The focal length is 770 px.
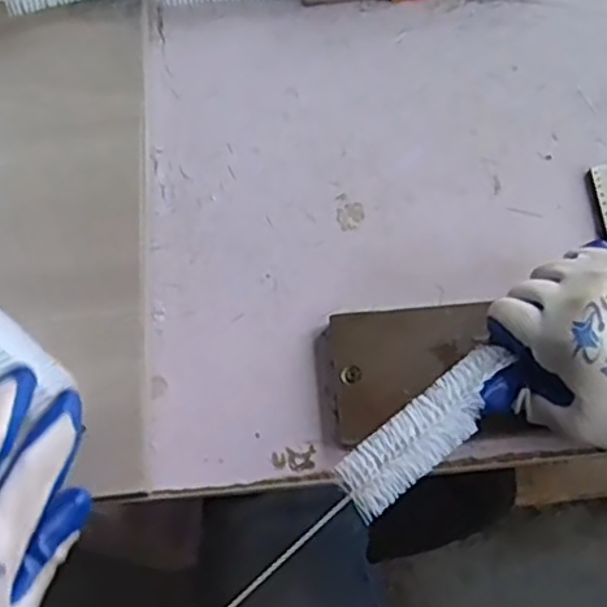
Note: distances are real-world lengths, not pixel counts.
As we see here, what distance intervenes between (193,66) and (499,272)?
272 millimetres

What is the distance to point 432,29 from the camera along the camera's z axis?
568 millimetres

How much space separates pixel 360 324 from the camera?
464 mm

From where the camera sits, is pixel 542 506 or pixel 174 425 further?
pixel 542 506

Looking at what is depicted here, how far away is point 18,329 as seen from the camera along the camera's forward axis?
0.452 metres

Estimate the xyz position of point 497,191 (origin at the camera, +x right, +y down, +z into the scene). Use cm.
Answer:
(12.8, -7.4, 50.6)

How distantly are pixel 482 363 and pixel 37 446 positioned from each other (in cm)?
22.6

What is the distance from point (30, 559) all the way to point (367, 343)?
0.212m

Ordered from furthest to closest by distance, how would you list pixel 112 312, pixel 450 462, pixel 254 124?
pixel 254 124
pixel 112 312
pixel 450 462

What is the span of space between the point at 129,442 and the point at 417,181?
0.250m

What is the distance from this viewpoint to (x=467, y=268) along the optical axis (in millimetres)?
484

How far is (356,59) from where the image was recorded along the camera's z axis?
560 mm

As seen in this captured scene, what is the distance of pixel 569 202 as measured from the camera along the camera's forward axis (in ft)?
1.639

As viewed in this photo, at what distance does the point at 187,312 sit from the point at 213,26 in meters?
0.238

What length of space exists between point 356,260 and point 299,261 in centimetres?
3.7

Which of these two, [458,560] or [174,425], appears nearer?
[174,425]

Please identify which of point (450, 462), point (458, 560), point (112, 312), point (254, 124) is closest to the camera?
point (450, 462)

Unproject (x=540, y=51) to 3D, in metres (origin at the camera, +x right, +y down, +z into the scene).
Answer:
(0.172, -0.183, 0.552)

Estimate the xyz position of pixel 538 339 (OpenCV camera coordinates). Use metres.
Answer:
(0.118, 0.018, 0.385)

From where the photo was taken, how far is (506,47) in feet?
1.831

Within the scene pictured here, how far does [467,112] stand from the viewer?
53.6 cm

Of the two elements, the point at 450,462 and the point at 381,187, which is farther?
the point at 381,187

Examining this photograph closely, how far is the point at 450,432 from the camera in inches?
15.50
